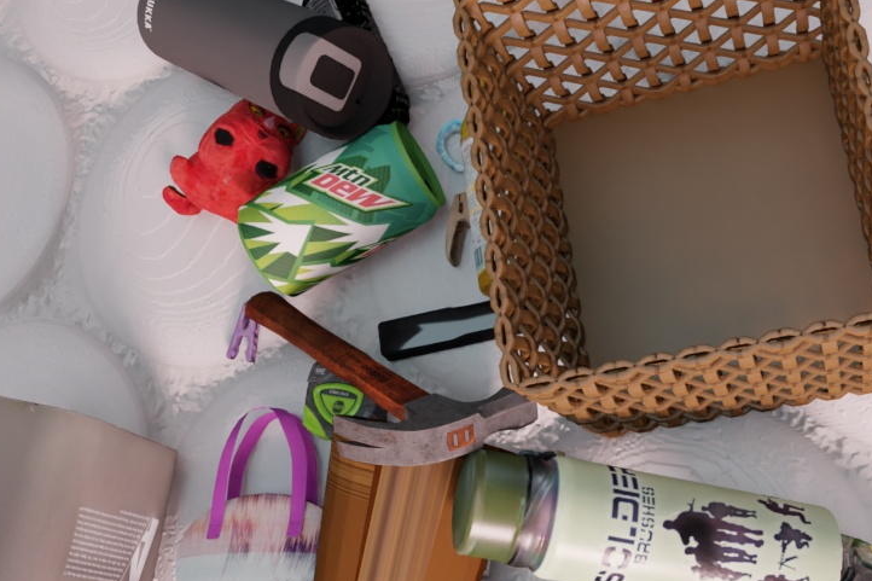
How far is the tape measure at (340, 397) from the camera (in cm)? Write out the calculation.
Edge pixels: (309, 372), (386, 420)
Physical size across the view ≈ 6.9 cm
Apparent size = √((386 − 309)² + (420 − 372)²) = 91 px
Focal length ≈ 1110 px
Depth = focal length × physical size ÷ apparent size = 1110 × 6.9 ÷ 91 = 84.2 cm
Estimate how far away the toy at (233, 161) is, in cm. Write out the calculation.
Edge pixels: (177, 213), (282, 117)
Physical size across the view ≈ 11.8 cm
Apparent size = √((282 − 177)² + (213 − 117)²) = 142 px
Depth = focal length × physical size ÷ apparent size = 1110 × 11.8 ÷ 142 = 92.2 cm
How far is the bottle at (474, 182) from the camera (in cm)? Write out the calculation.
Edge pixels: (510, 73), (479, 291)
Physical size across the view ≈ 16.3 cm
Apparent size = √((510 − 479)² + (291 − 73)²) = 220 px
Depth = focal length × physical size ÷ apparent size = 1110 × 16.3 ÷ 220 = 82.2 cm
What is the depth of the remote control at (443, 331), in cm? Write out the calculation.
Edge pixels: (378, 343), (493, 319)
Physical size across the view ≈ 8.8 cm
Apparent size = √((493 − 378)² + (343 − 319)²) = 117 px
Depth = focal length × physical size ÷ apparent size = 1110 × 8.8 ÷ 117 = 83.5 cm
